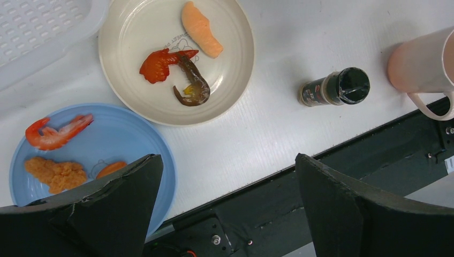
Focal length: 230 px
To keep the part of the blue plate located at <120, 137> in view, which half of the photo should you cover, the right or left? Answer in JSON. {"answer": "right"}
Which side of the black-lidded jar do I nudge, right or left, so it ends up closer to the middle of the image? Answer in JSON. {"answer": "right"}
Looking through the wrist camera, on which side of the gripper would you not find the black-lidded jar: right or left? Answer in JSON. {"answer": "left"}
